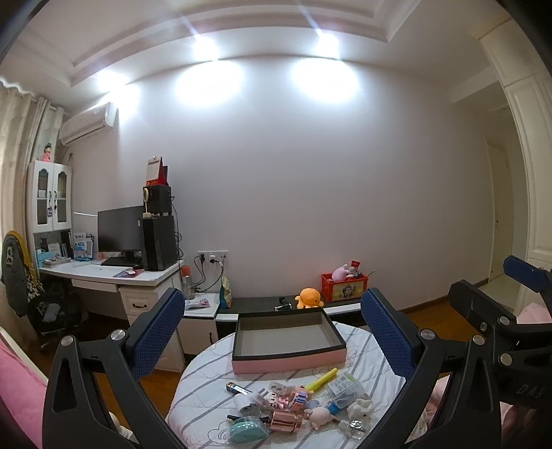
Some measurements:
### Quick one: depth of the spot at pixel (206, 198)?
Depth: 1.61m.

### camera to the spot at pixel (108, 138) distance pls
About 1.53m.

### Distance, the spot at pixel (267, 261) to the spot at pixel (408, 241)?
Roughly 1.33m in a straight line.

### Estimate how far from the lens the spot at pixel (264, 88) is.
I'd estimate 1.57m.

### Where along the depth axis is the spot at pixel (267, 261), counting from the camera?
1.65m or so.

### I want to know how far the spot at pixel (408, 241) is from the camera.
About 1.70m from the camera.

